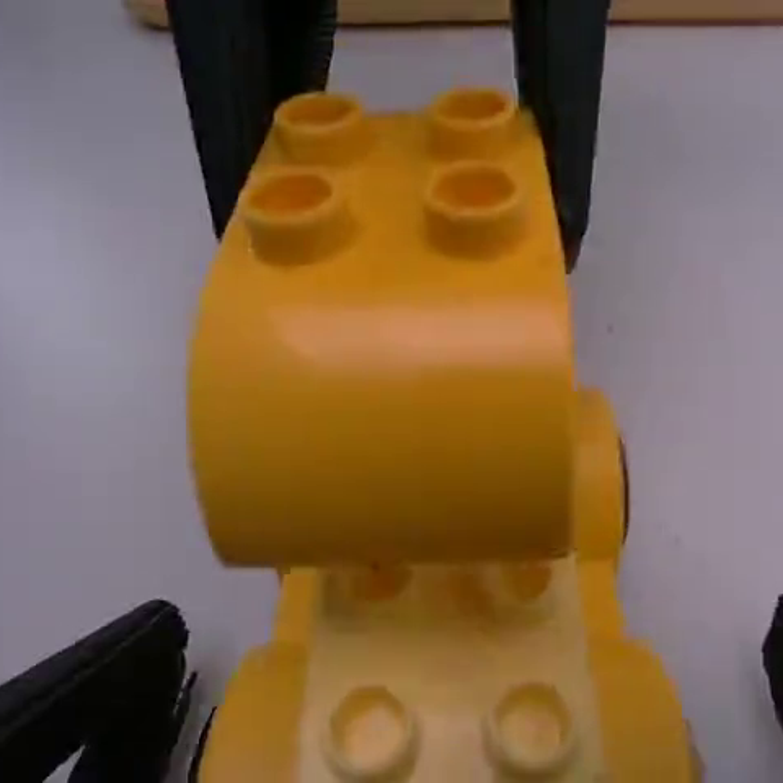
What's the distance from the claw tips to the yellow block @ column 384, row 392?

0.057 m

